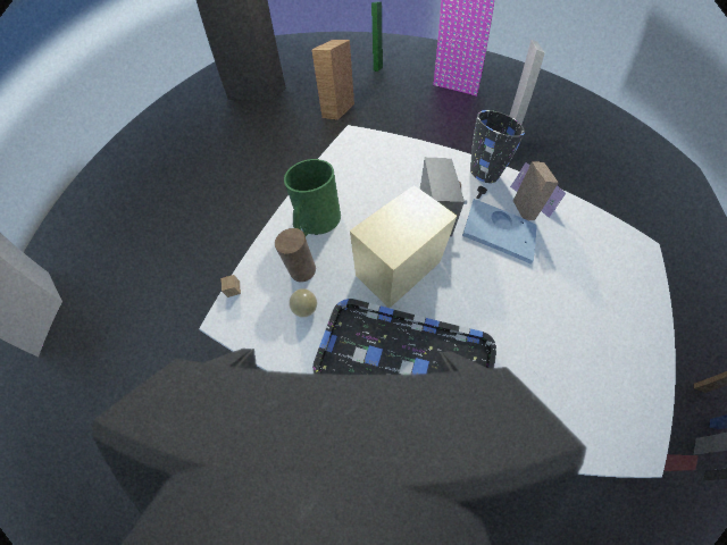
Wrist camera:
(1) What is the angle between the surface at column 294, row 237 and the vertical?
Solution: 90°
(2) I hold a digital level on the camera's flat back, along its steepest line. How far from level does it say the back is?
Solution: 29°
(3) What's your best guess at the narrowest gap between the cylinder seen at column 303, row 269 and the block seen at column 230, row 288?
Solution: 86 mm
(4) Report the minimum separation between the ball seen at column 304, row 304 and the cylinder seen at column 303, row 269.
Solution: 24 mm
